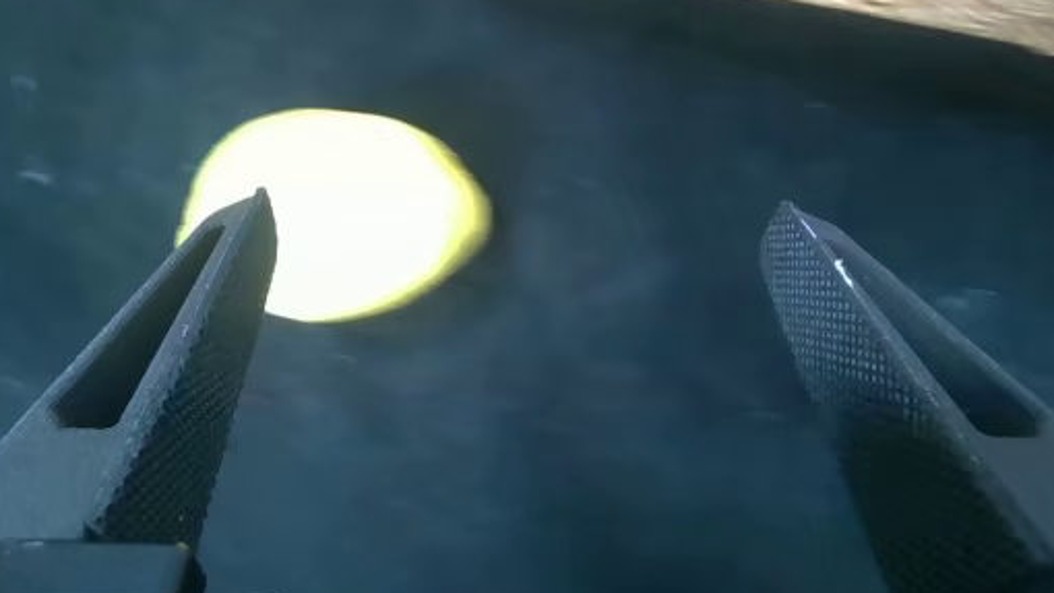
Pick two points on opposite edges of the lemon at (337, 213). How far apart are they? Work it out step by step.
True size ~ 7.7 cm
Opposite edges: (227, 133), (434, 284)
Size in the image = sqrt((434 - 227)**2 + (284 - 133)**2) = 256 px
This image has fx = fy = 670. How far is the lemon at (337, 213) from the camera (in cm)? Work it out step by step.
Depth = focal length * true size / size in the image = 670 * 7.7 / 256 = 20.2 cm
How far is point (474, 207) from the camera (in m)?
0.23
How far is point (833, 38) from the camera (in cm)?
21.2
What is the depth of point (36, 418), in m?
0.08
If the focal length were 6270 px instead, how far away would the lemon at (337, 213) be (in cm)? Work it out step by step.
Depth = focal length * true size / size in the image = 6270 * 7.7 / 256 = 188.6 cm
